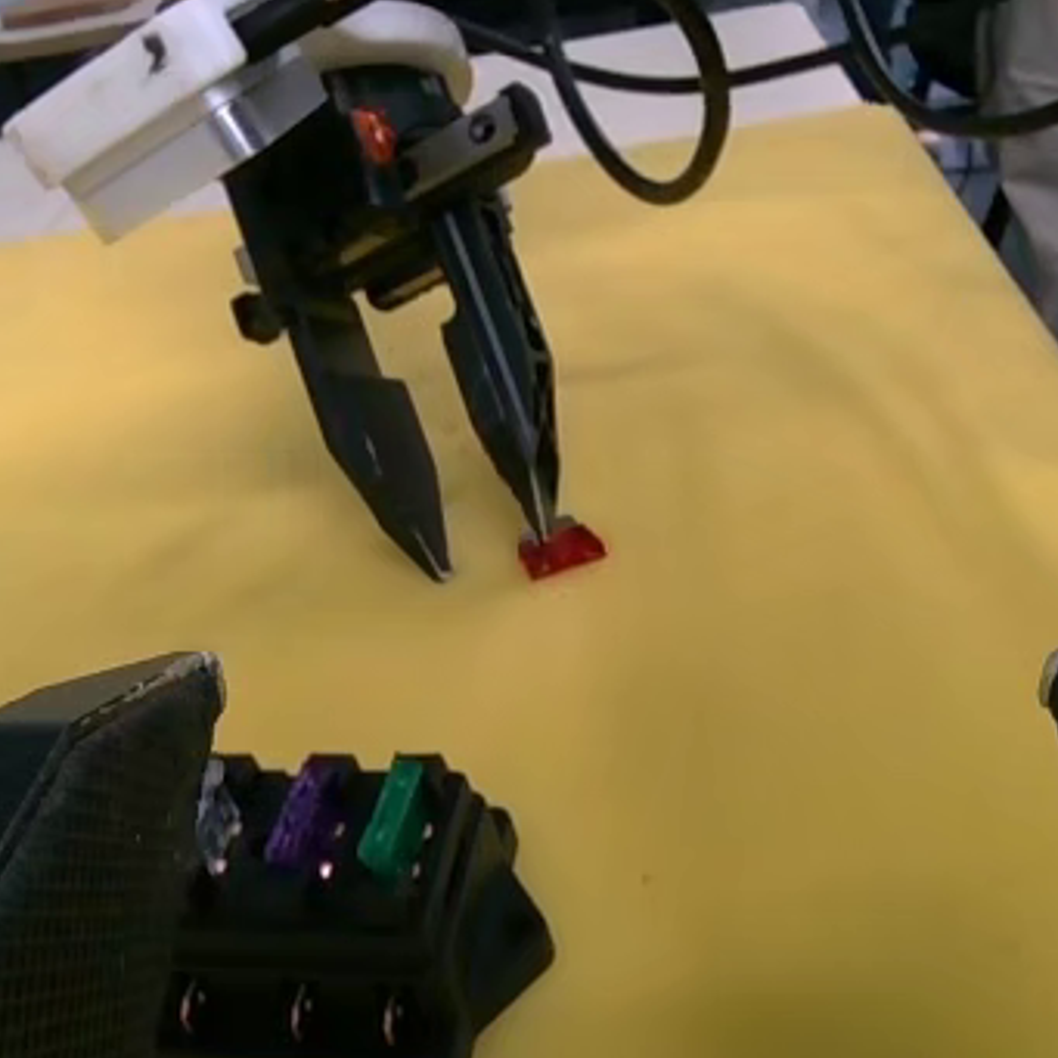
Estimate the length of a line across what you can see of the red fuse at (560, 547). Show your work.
Real size ≈ 1.8 cm
Opposite edges: (524, 560), (597, 535)
Size in the image = √((597 − 524)² + (560 − 535)²) = 77 px
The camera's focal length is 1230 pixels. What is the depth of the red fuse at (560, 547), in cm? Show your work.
Depth = focal length × real size ÷ size in the image = 1230 × 1.8 ÷ 77 = 28.8 cm
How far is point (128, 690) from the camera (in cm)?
8.7
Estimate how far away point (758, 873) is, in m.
0.200
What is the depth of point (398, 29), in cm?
26.0
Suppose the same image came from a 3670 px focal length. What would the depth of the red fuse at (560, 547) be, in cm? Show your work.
Depth = focal length × real size ÷ size in the image = 3670 × 1.8 ÷ 77 = 85.8 cm
